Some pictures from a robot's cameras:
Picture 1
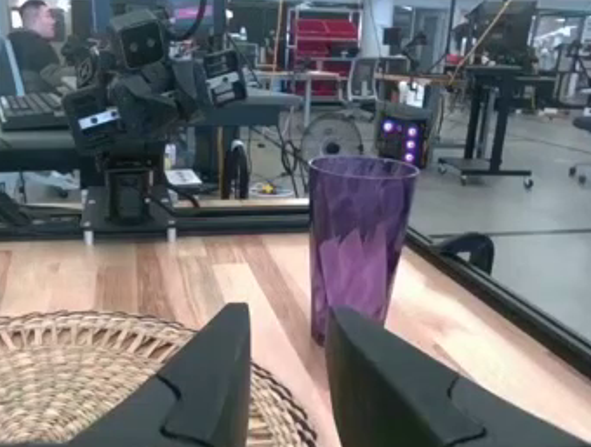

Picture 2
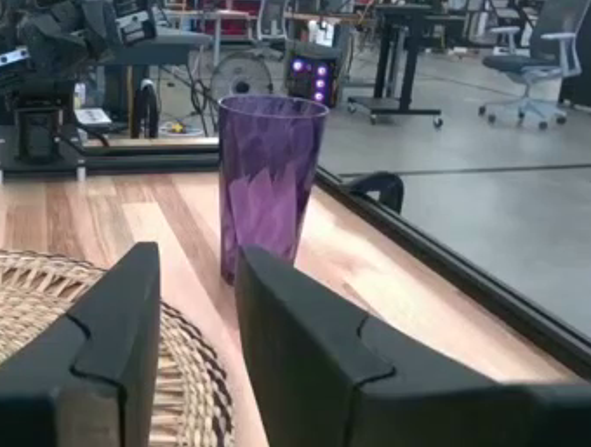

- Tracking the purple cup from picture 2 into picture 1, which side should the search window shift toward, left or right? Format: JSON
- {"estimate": "right"}
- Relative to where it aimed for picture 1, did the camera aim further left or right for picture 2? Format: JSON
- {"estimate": "right"}
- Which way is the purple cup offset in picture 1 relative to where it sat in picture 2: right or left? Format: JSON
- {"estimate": "right"}
